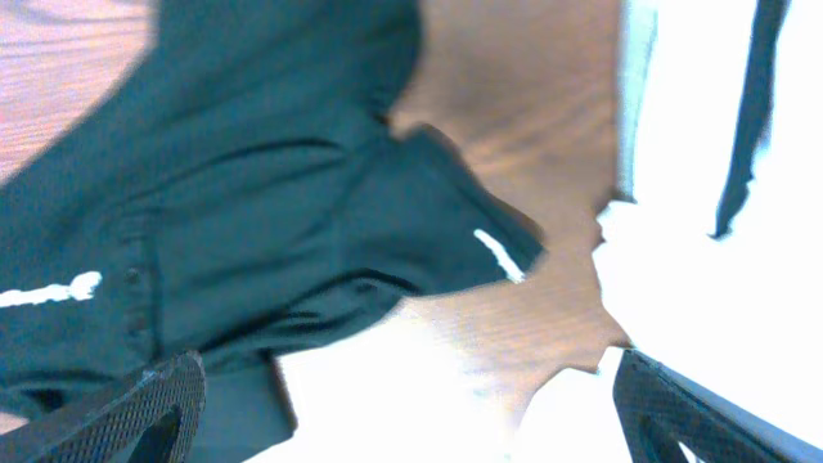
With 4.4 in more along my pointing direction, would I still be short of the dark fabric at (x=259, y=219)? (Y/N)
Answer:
Y
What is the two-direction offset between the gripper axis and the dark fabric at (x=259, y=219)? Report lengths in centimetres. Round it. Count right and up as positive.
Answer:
-13, -7
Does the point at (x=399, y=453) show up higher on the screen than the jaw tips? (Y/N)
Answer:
N
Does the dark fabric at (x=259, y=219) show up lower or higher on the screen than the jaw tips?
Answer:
higher
